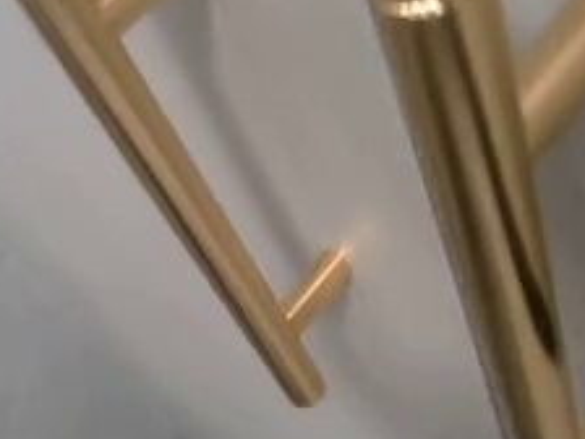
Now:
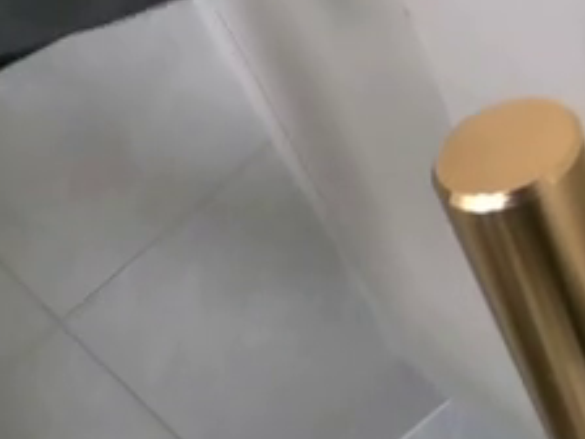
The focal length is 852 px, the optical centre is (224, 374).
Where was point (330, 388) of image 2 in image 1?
out of view
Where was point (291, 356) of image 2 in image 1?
out of view
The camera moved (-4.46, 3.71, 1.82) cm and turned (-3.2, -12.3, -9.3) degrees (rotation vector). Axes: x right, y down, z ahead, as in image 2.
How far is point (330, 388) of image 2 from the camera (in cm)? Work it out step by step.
Match in image 1: out of view, so can't triangulate
Depth ~ 75.3 cm
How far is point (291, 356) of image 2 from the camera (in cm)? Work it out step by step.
Match in image 1: out of view, so can't triangulate
Depth ~ 71.5 cm
